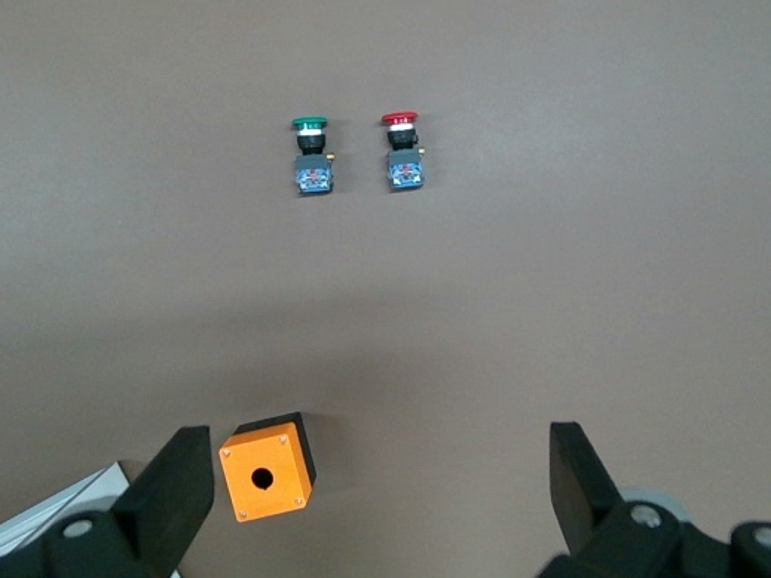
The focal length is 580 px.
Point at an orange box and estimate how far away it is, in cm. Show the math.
Pixel: (265, 459)
Edge pixels: (226, 478), (311, 457)
Size in the image = √((311 - 226)² + (478 - 457)²) = 88 px
Real size ≈ 8.7 cm
Depth = focal length × real size / size in the image = 580 × 8.7 / 88 = 57.3 cm
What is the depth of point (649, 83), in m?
0.62
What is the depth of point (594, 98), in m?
0.62
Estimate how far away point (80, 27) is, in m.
0.62
